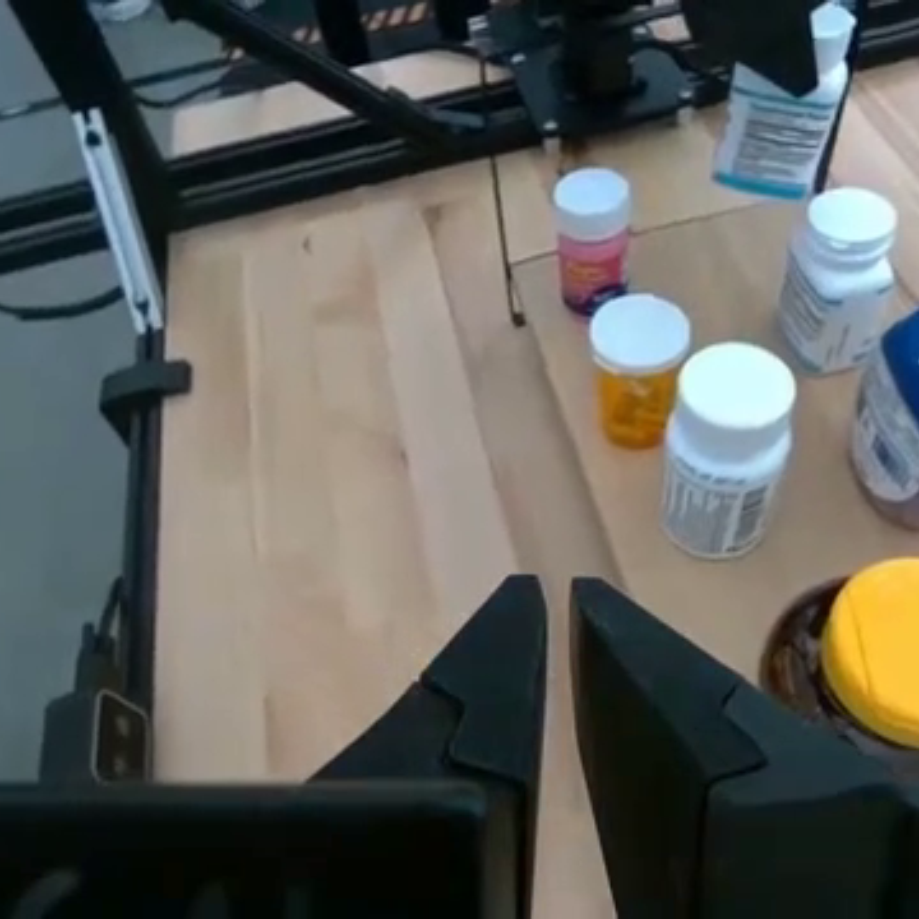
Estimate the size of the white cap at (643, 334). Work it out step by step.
True size ~ 4.4 cm
Endpoints: (590, 334), (690, 334)
Size in pixels = 690 - 590 = 100 px
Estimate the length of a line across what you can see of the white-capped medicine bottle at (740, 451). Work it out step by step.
True size ~ 4.6 cm
Endpoints: (668, 445), (788, 456)
Size in pixels = sqrt((788 - 668)**2 + (456 - 445)**2) = 121 px
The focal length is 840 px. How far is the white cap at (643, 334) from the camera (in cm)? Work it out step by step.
Distance = focal length * true size / size in pixels = 840 * 4.4 / 100 = 37.0 cm
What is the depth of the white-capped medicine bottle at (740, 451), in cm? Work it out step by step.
Distance = focal length * true size / size in pixels = 840 * 4.6 / 121 = 31.9 cm
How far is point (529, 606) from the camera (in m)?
0.095
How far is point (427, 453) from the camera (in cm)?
48.9
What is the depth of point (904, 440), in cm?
33.6
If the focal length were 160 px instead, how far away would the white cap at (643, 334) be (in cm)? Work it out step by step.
Distance = focal length * true size / size in pixels = 160 * 4.4 / 100 = 7.0 cm
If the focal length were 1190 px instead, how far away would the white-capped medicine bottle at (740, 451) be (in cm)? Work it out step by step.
Distance = focal length * true size / size in pixels = 1190 * 4.6 / 121 = 45.2 cm
